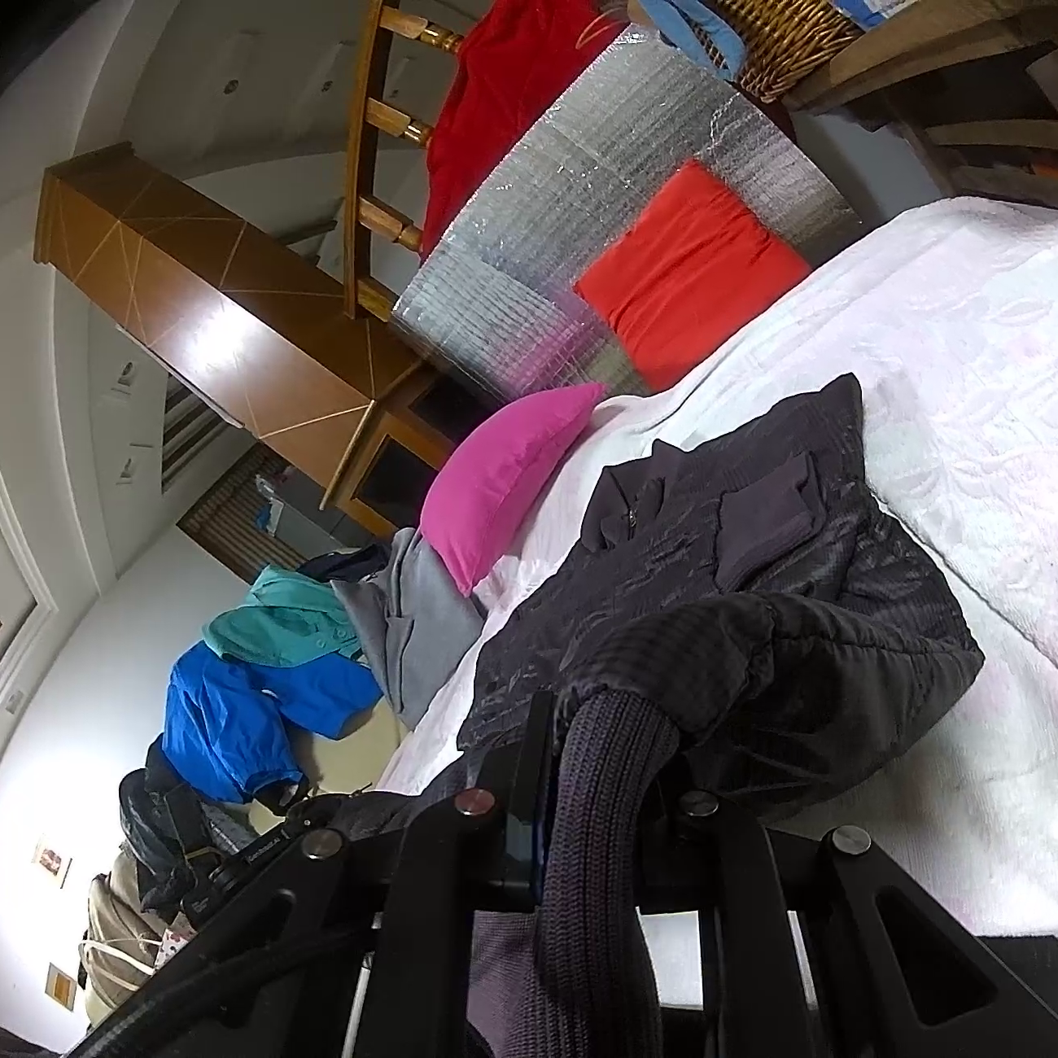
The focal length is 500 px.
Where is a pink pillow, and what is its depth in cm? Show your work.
Pixel: (481, 494)
Opposite edges: (441, 558), (550, 390)
Apparent span = √((550 − 441)² + (558 − 390)²) = 200 px
Actual span ≈ 33.0 cm
Depth = focal length × actual span / apparent span = 500 × 33.0 / 200 = 82.5 cm
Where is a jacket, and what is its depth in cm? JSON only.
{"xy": [291, 618], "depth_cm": 97.1}
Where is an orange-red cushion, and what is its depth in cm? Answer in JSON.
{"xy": [693, 269], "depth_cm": 77.1}
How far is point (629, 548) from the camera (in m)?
0.462
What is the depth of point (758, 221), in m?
0.697
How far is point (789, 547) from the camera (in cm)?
27.0
